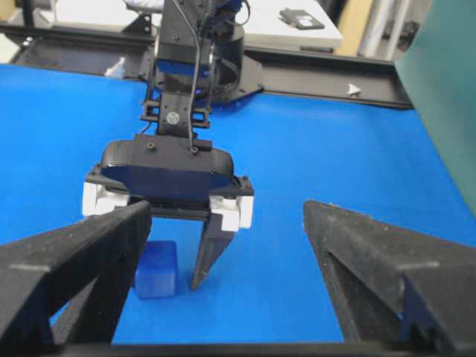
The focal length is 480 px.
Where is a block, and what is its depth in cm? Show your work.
Pixel: (155, 268)
Edges: (155, 241), (155, 297)
Span in the image = 297 - 241 = 56 px
Physical span ~ 5.2 cm
Depth = focal length * physical span / span in the image = 480 * 5.2 / 56 = 44.6 cm
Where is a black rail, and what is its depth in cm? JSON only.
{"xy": [320, 64], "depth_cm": 89.0}
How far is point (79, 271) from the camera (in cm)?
10.6
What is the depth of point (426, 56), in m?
0.821
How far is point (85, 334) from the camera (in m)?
0.117
